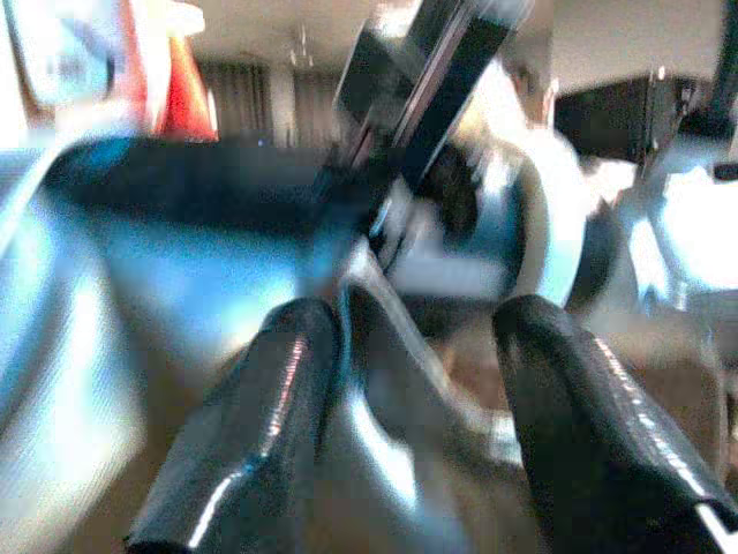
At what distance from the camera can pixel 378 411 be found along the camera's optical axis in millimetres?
99

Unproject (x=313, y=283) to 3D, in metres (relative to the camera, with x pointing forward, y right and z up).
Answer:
(0.106, -0.014, -0.001)

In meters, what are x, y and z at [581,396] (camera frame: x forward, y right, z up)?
(0.065, 0.029, -0.016)

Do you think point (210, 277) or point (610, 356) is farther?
point (210, 277)

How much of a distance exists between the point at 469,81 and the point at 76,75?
41.0cm

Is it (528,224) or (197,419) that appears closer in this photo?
(197,419)

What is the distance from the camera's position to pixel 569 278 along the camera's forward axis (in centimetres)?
12.8

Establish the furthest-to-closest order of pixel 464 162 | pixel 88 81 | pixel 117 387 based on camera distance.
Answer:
pixel 88 81 > pixel 464 162 > pixel 117 387

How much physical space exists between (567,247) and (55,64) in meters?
0.434

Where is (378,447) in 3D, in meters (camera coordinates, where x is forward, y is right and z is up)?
(0.089, 0.000, -0.032)

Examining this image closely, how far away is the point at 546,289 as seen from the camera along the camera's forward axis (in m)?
0.127

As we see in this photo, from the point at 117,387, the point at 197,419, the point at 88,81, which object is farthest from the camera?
the point at 88,81

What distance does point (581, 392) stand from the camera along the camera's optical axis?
0.214 ft

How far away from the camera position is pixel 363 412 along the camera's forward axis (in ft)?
0.302

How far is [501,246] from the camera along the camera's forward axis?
0.406 ft

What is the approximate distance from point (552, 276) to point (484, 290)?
0.061 ft

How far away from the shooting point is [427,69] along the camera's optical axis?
11.1cm

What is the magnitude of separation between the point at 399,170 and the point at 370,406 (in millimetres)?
57

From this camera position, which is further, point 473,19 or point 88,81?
point 88,81

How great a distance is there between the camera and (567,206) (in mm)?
125

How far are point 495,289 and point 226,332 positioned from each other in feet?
0.248

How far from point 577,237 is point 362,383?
0.073 metres

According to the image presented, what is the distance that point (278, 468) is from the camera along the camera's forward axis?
0.189ft
